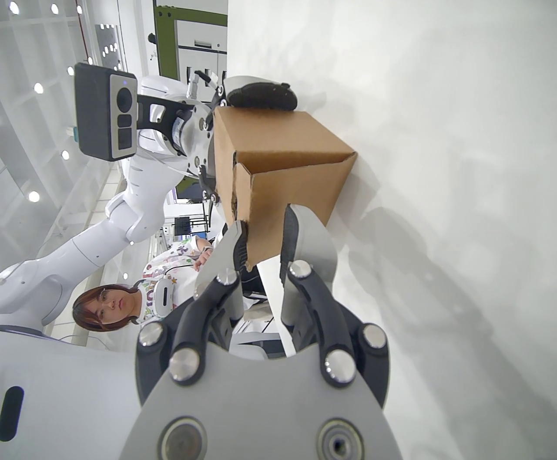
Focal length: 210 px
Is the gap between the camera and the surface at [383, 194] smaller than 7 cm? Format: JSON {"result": false}
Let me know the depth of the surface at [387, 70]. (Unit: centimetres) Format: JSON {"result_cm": 10.6}
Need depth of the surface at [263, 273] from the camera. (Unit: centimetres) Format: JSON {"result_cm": 39.9}
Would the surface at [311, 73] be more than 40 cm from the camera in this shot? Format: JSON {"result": false}
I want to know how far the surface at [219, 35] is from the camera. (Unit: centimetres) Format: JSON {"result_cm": 123.4}
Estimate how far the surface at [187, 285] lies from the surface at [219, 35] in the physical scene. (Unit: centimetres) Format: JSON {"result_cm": 147.2}
